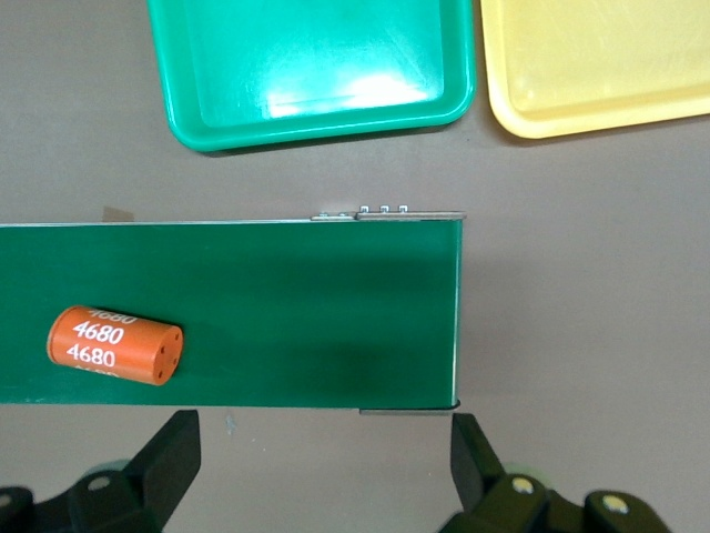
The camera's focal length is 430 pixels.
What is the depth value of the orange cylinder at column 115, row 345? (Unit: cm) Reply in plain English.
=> The orange cylinder at column 115, row 345 has a depth from the camera of 30.6 centimeters.
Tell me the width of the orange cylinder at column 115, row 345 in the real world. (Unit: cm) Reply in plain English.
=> The physical width of the orange cylinder at column 115, row 345 comes out to 4.4 centimeters.
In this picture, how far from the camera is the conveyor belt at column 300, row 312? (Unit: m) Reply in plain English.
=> The conveyor belt at column 300, row 312 is at a depth of 0.330 meters.
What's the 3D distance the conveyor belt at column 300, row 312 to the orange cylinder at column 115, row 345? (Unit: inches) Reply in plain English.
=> Measured in 3D, the distance from the conveyor belt at column 300, row 312 to the orange cylinder at column 115, row 345 is 5.2 inches.
